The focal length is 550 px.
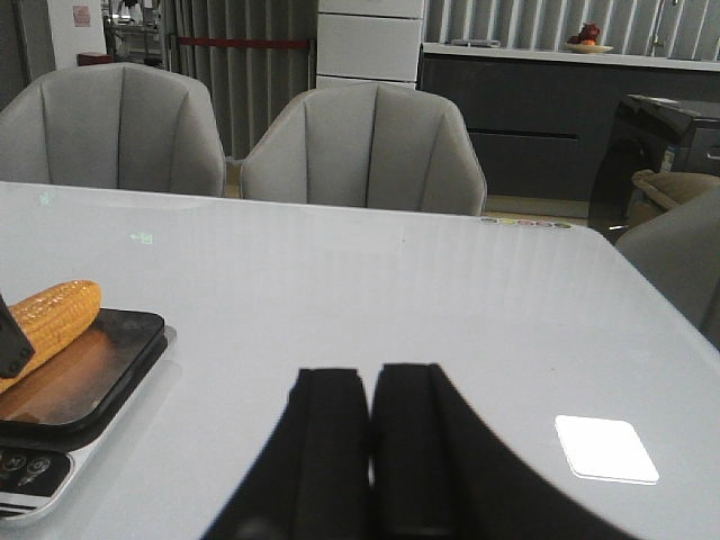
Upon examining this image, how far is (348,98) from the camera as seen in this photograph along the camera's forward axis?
116.2 centimetres

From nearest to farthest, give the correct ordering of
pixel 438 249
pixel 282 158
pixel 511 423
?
1. pixel 511 423
2. pixel 438 249
3. pixel 282 158

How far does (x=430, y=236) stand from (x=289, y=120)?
0.492 m

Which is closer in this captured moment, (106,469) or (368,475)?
(368,475)

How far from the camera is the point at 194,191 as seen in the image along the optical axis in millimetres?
1103

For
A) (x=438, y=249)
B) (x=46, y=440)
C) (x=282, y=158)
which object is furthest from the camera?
(x=282, y=158)

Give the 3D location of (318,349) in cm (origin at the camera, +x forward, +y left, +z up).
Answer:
(49.3, 3.4, -8.2)

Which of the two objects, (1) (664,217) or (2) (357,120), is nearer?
(1) (664,217)

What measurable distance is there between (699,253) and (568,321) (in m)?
0.294

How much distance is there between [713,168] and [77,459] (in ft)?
5.855

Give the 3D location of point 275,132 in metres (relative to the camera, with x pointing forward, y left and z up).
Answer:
(1.116, 0.164, 0.251)

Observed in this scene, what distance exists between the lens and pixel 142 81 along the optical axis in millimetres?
1160

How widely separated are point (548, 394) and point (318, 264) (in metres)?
0.312

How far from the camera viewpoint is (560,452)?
38.7cm

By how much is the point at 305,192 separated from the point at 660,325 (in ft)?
2.449

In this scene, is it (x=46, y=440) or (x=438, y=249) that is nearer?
(x=46, y=440)

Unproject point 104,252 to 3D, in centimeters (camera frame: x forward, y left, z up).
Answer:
(66.7, 30.2, 0.5)

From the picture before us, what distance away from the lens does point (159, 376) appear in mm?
440

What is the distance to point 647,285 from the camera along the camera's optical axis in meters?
0.665

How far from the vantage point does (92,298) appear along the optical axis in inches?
16.68

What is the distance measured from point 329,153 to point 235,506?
111.2cm

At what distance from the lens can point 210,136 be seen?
1100 mm

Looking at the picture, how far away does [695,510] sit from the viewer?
345 millimetres
